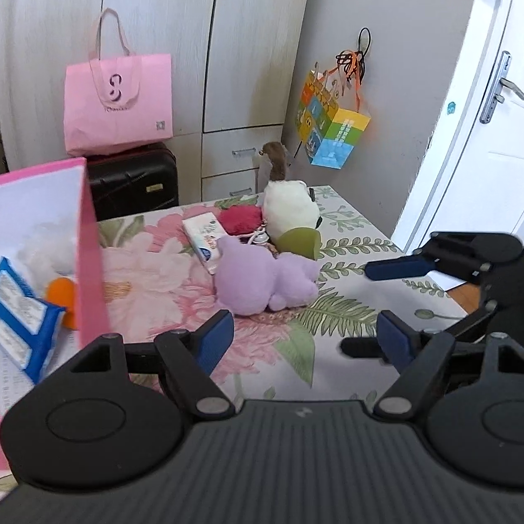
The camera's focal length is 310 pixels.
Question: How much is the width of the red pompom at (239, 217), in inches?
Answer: 1.4 in.

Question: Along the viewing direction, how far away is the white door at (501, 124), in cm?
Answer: 73.9 cm.

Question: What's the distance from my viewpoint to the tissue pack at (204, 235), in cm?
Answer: 35.6 cm.

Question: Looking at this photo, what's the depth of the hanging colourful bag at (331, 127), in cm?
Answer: 78.5 cm.

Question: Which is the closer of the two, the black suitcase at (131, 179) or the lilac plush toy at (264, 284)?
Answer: The lilac plush toy.

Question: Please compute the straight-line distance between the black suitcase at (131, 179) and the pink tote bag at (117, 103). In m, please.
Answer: 0.218 m.

